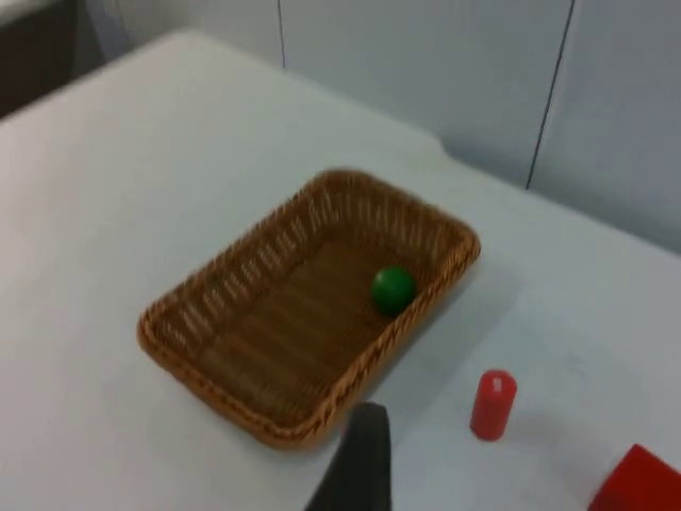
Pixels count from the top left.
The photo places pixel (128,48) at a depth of 123 centimeters.
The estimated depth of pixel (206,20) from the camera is 103 centimeters.
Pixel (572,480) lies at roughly 52 centimeters from the camera.
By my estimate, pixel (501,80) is 75 centimeters from the camera.
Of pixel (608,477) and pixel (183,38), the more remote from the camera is pixel (183,38).
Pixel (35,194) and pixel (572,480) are 66 centimeters apart.
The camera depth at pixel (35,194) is 78 centimeters.
